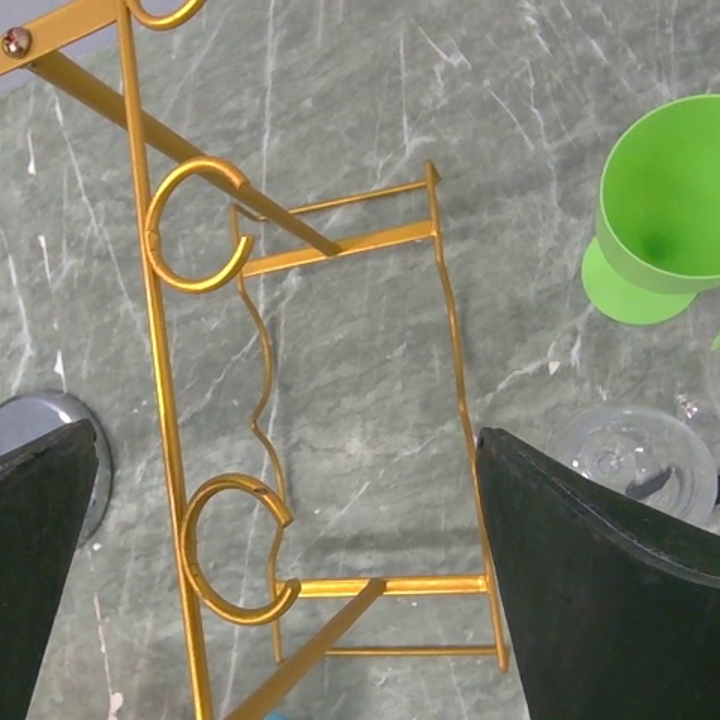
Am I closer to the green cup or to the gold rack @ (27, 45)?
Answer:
the gold rack
